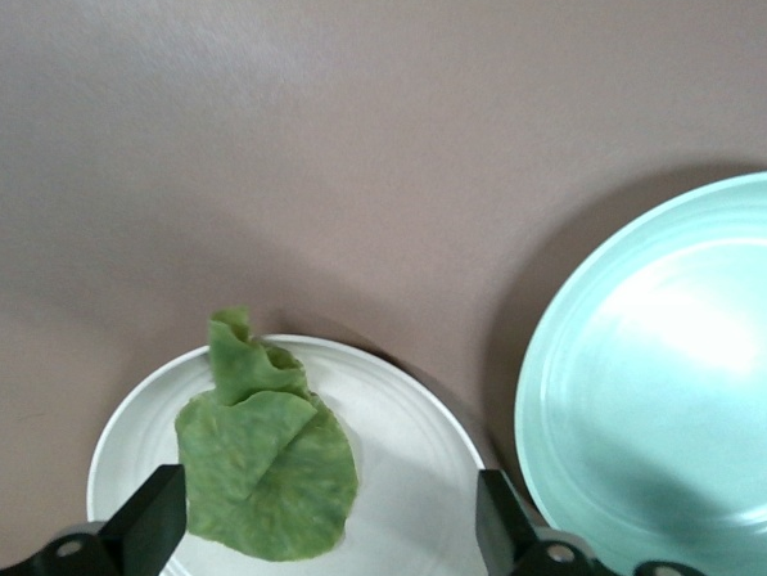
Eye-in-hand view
**Q: in the gripper's frame, how should the end effector translate to align with the blue plate @ (644,392)? Report lengths in centimetres.**
13.7 cm right, 1.8 cm up.

